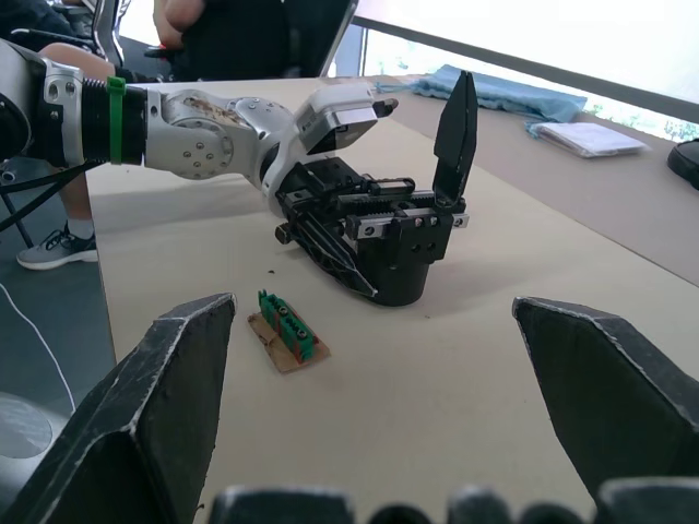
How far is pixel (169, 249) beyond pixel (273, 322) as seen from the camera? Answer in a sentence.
From the viewpoint, pixel (169, 249) is farther than pixel (273, 322) by approximately 0.060 meters.
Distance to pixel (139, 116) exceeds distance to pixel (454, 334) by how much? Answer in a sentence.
The distance from the camera to pixel (139, 116) minus the distance to pixel (454, 334) comes out to 0.045 meters.
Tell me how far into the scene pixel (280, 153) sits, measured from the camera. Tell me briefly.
The distance between the lens and pixel (280, 153) is 0.298 meters.
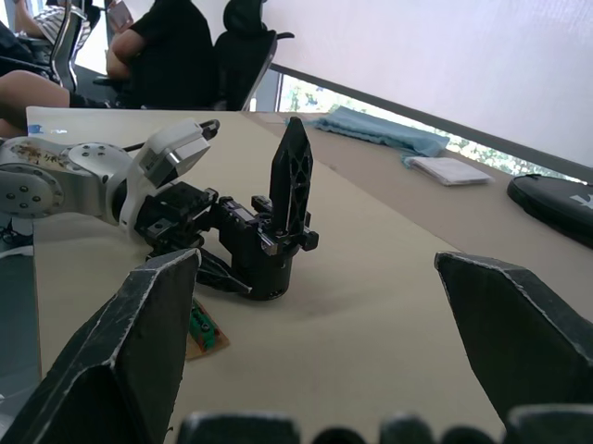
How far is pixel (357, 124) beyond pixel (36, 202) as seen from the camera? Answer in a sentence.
From the viewpoint, pixel (357, 124) is farther than pixel (36, 202) by approximately 0.528 meters.
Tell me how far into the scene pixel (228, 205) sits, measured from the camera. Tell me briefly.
The distance between the lens and pixel (228, 205) is 0.285 meters.
